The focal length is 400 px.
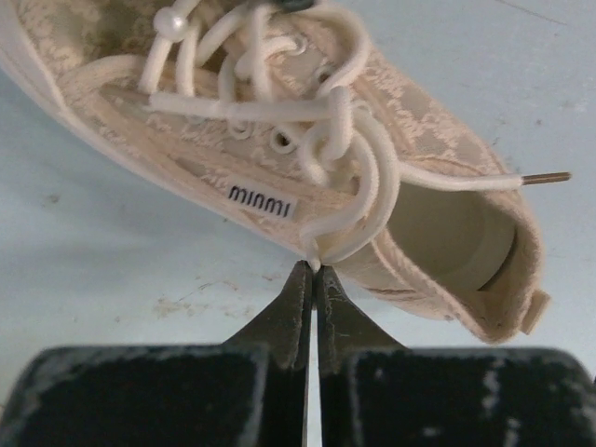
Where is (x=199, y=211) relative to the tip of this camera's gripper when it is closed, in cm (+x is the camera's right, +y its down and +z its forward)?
(-5.3, -2.4, 4.4)

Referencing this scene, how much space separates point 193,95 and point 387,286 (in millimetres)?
91

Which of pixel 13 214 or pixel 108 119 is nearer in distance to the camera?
pixel 108 119

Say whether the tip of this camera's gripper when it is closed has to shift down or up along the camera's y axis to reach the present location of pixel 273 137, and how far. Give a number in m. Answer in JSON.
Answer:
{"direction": "up", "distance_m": 0.045}

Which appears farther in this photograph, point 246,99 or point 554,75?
point 554,75

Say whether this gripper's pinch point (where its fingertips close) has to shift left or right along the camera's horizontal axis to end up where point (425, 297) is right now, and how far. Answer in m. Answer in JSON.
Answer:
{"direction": "right", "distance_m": 0.039}

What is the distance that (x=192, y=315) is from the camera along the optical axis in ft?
0.673

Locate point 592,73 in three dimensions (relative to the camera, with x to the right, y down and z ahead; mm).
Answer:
(153, -78, 198)

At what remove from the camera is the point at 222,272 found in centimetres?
20.1

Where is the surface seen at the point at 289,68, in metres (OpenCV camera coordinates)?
(-0.003, -0.047, 0.120)

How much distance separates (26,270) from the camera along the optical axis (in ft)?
0.627

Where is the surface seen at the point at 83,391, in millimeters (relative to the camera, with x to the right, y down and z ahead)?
(-17, 13, 33)

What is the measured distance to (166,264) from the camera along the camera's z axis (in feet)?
0.648

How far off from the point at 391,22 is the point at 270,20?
0.279 ft

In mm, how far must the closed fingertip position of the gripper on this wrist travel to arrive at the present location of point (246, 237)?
60

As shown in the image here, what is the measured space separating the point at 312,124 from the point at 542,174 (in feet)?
0.519

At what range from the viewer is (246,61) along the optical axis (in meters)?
0.118

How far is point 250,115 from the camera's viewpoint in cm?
11.8

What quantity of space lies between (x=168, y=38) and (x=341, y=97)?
0.189 ft

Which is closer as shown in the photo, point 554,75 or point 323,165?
point 323,165

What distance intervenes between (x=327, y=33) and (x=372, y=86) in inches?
0.84

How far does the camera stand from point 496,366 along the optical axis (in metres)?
0.032

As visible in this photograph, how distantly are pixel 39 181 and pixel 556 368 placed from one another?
20.5cm

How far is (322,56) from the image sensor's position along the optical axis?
0.121 meters

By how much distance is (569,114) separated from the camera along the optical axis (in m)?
0.202
